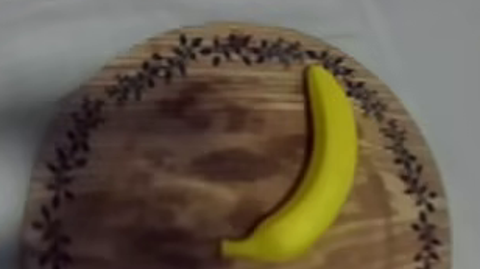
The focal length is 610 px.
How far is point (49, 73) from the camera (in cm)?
38.1
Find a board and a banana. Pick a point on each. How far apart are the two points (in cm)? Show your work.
Board: pixel (147, 213), depth ~ 39.4 cm
Banana: pixel (303, 190), depth ~ 40.6 cm
Offset in the image plane ~ 10.4 cm
Depth offset = 40.6 - 39.4 = 1.2 cm
Total distance = sqrt(offset in the image plane**2 + depth offset**2) = sqrt(10.4**2 + 1.2**2) = 10.5 cm
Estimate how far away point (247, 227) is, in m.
0.415
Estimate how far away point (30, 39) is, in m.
0.379
